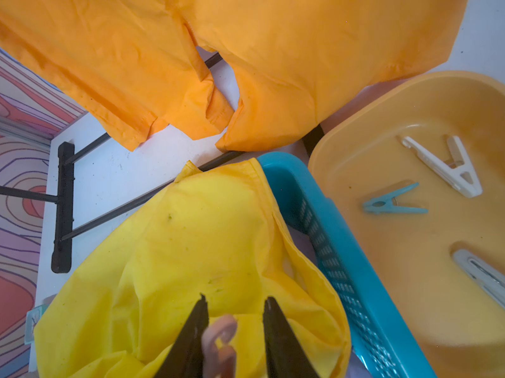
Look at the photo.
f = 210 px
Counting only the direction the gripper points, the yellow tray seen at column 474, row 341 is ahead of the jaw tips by five centimetres.
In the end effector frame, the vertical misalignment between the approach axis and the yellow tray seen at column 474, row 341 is eleven centimetres down.
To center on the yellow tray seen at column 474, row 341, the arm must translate right.
